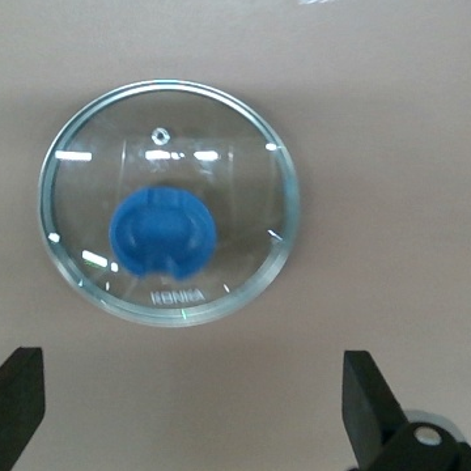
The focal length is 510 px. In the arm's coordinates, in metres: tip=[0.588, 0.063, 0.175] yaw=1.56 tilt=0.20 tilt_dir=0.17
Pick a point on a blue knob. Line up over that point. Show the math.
Blue knob: at (161, 226)
Spot straight below the gripper: (200, 211)
Gap right in the image ~ -0.022 m
Gap up in the image ~ -0.007 m
Image right, in the arm's axes = (cos(yaw), sin(yaw)) = (cos(1.56), sin(1.56)) = (0.011, 1.000)
Image up, in the arm's axes = (-sin(yaw), cos(yaw)) = (-1.000, 0.011)
Move = gap right * image right + gap up * image up = -0.022 * (0.011, 1.000) + (-0.007) * (-1.000, 0.011) = (0.007, -0.022) m
Goal = tip + move = (0.588, 0.063) + (0.007, -0.022) = (0.595, 0.041) m
Length of the move = sqrt(0.007**2 + (-0.022)**2) = 0.023 m
Lined up to begin with (within 0.02 m)? 0.023 >= 0.02, so no
